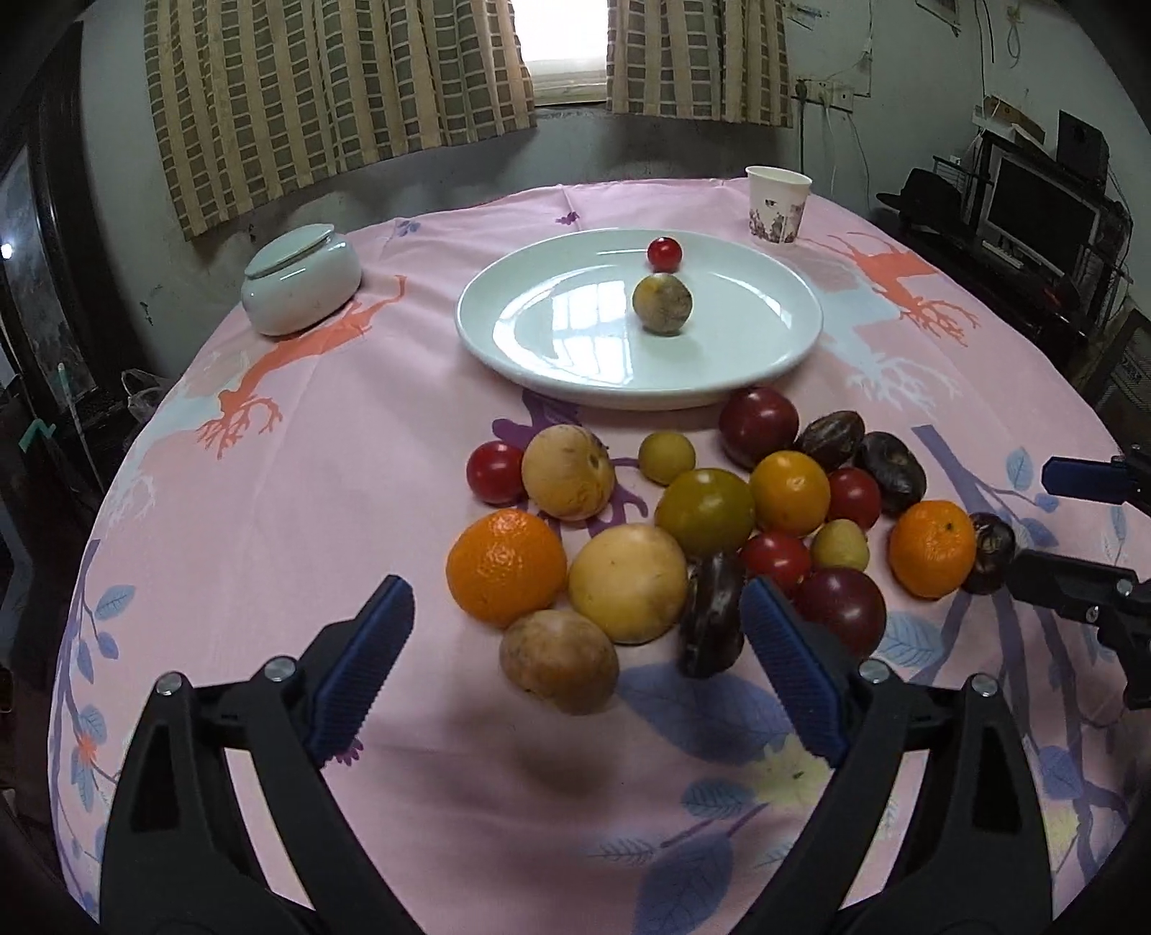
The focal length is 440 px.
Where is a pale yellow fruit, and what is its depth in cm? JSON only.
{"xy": [569, 475], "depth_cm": 18.0}
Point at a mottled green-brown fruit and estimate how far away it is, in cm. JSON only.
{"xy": [553, 654], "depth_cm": 12.5}
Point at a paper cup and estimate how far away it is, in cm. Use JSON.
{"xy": [777, 193], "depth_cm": 34.9}
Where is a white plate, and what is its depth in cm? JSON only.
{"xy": [549, 316], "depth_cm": 31.7}
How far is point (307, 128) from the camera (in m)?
0.66
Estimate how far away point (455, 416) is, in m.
0.25
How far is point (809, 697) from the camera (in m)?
0.07
